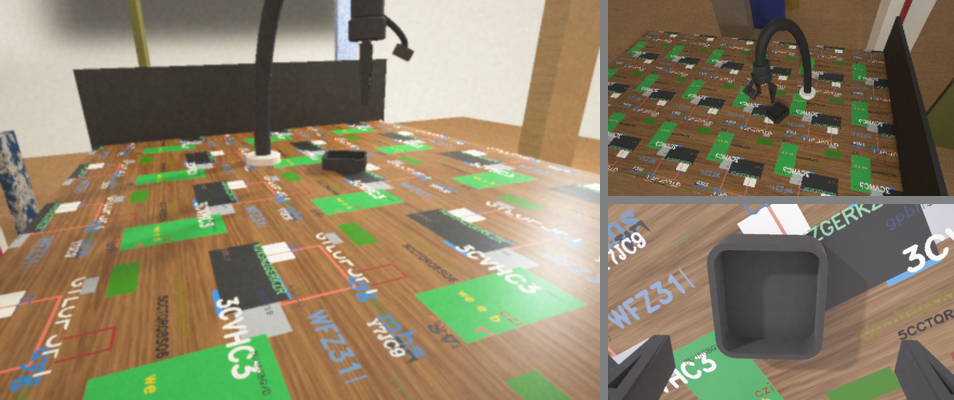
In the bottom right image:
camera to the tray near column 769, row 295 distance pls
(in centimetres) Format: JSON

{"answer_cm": 26.6}

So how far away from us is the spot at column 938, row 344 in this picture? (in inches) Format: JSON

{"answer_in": 11.3}

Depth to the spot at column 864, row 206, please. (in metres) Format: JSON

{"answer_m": 0.230}

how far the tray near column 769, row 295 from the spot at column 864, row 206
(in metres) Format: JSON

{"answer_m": 0.110}

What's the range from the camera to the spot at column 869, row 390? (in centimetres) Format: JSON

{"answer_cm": 31.6}

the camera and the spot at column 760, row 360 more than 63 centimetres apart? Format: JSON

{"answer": false}

